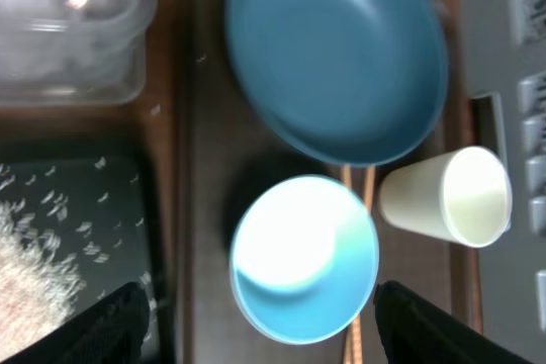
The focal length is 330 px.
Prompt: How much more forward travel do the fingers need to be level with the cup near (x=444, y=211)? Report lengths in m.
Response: Approximately 0.135 metres.

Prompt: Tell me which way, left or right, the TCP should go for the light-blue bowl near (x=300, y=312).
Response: Right.

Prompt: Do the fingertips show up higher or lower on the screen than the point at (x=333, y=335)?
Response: Higher.

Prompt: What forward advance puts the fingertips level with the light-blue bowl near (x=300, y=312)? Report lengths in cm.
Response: Approximately 11.7 centimetres.

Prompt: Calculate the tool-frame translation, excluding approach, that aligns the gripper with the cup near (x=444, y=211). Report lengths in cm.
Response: Right: 13.6 centimetres, down: 5.2 centimetres.

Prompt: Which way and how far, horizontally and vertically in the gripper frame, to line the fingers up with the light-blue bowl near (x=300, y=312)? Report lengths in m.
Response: Right: 0.033 metres, down: 0.135 metres.

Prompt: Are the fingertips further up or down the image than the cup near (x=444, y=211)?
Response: Down.

